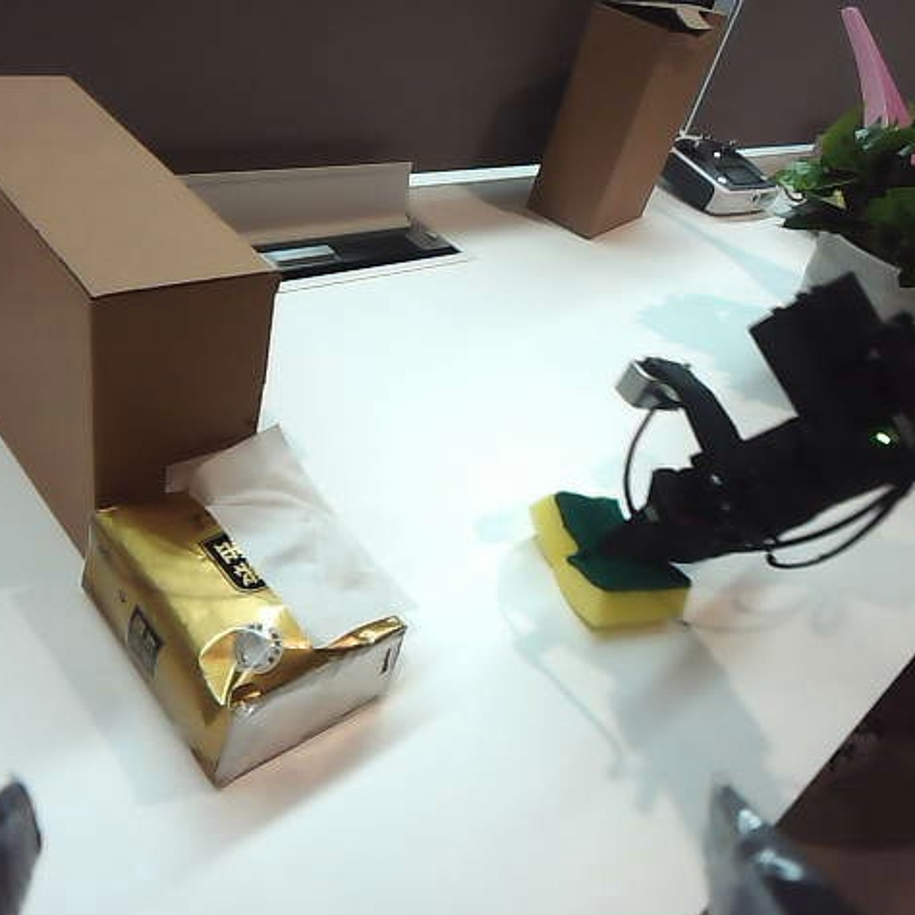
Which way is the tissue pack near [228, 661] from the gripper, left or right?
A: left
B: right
A
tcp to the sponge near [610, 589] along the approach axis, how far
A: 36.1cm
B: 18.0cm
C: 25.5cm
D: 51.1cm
A
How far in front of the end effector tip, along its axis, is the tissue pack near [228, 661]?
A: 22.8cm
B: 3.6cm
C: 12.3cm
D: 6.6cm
A
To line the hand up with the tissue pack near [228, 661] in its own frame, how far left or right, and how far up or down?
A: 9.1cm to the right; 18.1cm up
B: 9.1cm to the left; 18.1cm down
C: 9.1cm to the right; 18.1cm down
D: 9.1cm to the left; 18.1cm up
B
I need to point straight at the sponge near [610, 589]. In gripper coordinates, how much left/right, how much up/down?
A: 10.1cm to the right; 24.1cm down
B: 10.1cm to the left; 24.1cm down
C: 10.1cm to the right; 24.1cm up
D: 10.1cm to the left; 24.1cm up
A
